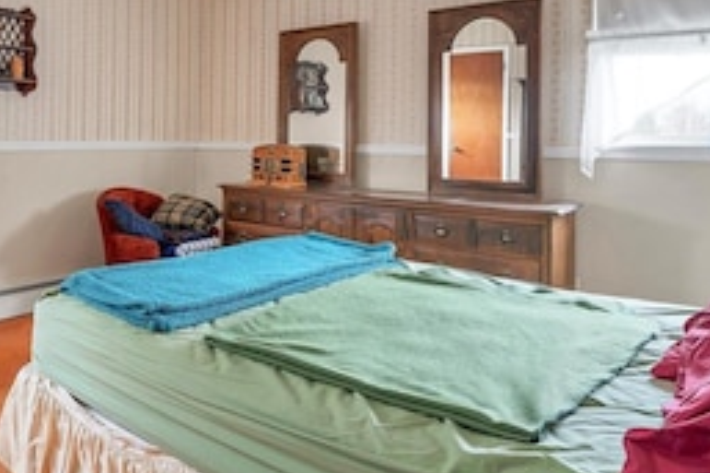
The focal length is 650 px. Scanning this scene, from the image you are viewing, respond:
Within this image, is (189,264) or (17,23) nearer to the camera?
(189,264)

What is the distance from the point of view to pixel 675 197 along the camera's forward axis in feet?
11.8

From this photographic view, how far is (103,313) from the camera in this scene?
192 cm

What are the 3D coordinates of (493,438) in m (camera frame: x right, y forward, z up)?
(0.23, 1.42, -0.37)

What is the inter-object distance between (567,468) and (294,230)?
2.99m

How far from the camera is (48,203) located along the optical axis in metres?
3.96

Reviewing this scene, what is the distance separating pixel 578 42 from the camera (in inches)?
144

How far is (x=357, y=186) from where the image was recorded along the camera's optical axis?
4363mm

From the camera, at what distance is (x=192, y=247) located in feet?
13.5

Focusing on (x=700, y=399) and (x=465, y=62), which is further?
(x=465, y=62)

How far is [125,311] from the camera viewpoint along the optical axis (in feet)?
6.17

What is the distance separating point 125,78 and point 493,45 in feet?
8.10

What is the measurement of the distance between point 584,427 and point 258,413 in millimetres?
649

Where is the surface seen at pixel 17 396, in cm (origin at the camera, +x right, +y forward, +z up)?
(-115, 210, -55)

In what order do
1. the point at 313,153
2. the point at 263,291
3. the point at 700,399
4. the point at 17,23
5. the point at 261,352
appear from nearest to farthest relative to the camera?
the point at 700,399, the point at 261,352, the point at 263,291, the point at 17,23, the point at 313,153

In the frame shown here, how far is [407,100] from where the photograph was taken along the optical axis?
13.7ft

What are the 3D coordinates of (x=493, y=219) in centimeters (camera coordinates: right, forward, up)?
(62, 353, 12)

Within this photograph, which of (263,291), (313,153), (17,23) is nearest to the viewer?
(263,291)

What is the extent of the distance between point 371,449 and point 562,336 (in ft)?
2.74

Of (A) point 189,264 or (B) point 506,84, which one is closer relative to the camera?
(A) point 189,264

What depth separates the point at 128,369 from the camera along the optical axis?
69.6 inches

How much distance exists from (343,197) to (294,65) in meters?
1.15

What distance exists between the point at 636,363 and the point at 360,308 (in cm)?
72
